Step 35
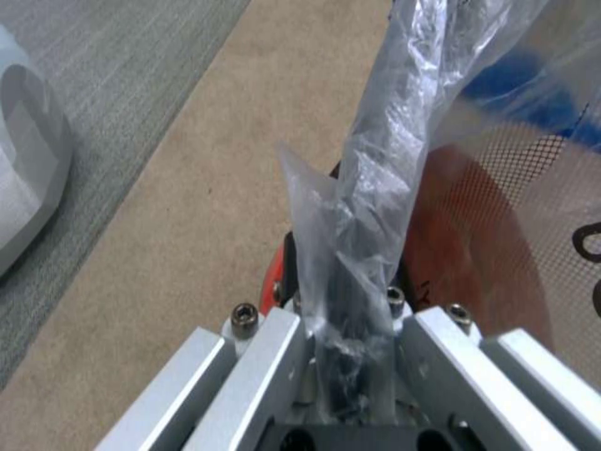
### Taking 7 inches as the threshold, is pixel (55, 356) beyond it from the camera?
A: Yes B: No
A

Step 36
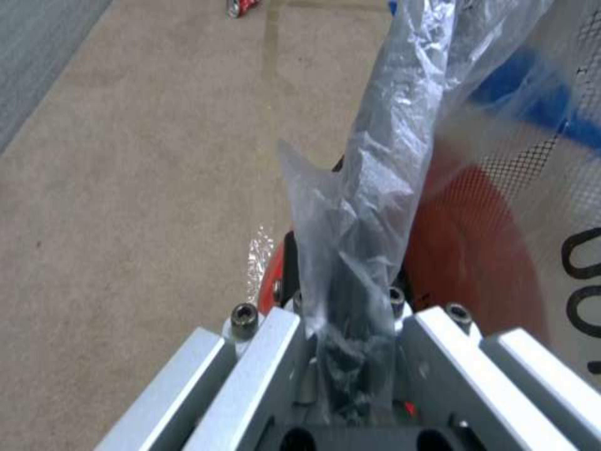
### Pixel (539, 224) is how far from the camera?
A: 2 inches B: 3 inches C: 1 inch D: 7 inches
D

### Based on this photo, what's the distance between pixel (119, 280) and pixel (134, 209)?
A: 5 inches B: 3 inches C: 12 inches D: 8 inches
A

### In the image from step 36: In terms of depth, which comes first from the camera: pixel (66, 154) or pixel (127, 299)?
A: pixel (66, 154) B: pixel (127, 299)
B

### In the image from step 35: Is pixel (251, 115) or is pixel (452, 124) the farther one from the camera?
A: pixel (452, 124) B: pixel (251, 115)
B

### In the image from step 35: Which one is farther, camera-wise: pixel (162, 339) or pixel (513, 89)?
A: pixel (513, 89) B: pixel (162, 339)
B

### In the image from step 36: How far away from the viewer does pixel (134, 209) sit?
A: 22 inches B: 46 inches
A

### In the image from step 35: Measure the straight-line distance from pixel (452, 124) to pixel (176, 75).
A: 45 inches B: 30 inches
B

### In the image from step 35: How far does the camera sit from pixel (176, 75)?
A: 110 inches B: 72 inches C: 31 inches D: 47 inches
C

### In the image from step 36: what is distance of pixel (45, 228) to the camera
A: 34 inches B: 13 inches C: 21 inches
C

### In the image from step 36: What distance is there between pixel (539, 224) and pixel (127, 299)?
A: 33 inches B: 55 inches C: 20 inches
C

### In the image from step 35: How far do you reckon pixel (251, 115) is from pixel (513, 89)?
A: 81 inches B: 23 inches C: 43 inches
B

